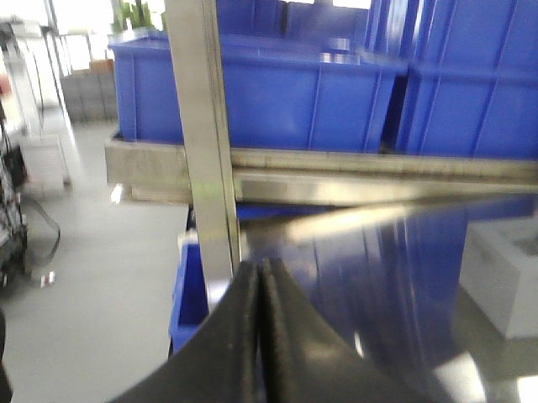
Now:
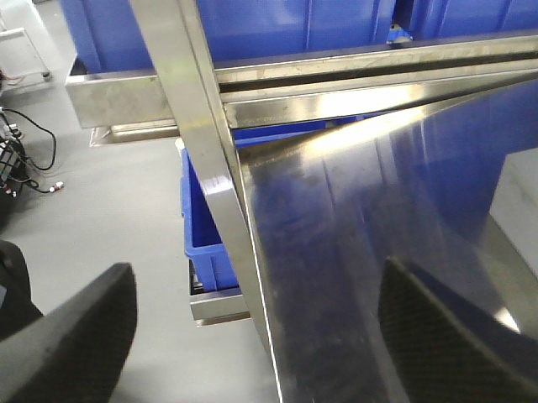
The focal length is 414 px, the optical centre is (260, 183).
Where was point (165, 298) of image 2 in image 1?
out of view
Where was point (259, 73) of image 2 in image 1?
[266, 159]
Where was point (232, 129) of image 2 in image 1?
[237, 202]
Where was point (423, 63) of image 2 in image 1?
[405, 172]
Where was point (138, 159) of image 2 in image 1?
[135, 266]
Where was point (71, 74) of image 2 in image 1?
[111, 138]
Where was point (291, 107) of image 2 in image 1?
[291, 188]
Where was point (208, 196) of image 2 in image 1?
[205, 262]
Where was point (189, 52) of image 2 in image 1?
[213, 128]
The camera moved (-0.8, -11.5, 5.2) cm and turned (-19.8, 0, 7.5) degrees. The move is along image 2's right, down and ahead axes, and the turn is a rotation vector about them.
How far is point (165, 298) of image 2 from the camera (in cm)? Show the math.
Match in image 1: out of view, so can't triangulate
Estimated depth ≈ 141.7 cm
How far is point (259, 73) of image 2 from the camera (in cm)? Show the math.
Match in image 1: (266, 159)
Lens distortion: small
With the camera's turn undone = (266, 159) rotated by (19.8, 0, -7.5) degrees = (253, 6)
Parallax in y = 6 - 73 = -67 px
Pixels from centre = 6 - 183 = -177 px
Depth = (focal length × move down - pixels from centre × move ahead) / parallax = (414 × (-11.5) - (-177) × 5.2) / (-67) = (-4761 - (-920.4)) / (-67) = -3840.6 / (-67) = 57.3 cm
